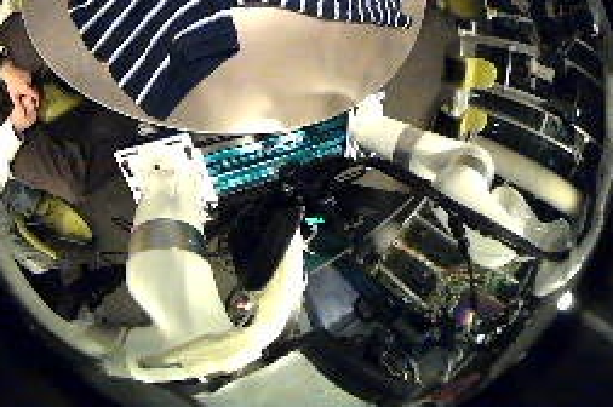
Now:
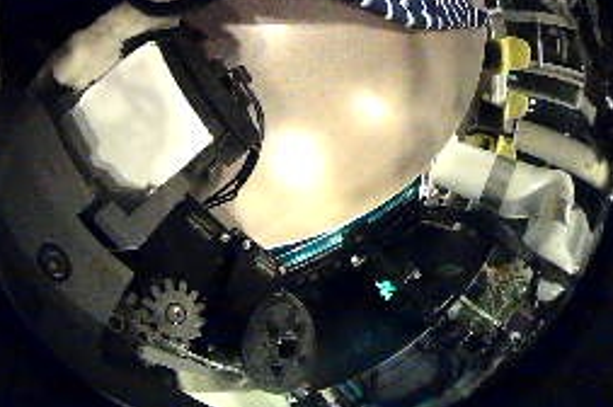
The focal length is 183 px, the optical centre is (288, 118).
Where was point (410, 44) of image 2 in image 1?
[324, 27]
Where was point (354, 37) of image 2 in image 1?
[284, 17]
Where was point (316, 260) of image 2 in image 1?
[256, 186]
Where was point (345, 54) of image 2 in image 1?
[276, 24]
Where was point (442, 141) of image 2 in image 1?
[353, 99]
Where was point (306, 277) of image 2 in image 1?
[248, 202]
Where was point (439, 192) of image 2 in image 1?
[364, 155]
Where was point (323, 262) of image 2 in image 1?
[262, 191]
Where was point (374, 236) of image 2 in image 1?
[305, 176]
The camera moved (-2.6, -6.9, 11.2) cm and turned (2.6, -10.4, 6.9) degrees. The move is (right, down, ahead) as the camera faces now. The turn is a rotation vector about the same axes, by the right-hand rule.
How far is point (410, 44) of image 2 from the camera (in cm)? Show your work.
In image 1: (324, 27)
Lens distortion: too large to triangulate
Depth by eye ≈ 13.8 cm
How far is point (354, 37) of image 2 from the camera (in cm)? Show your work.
In image 1: (284, 17)
Lens distortion: too large to triangulate
Depth by eye ≈ 11.6 cm
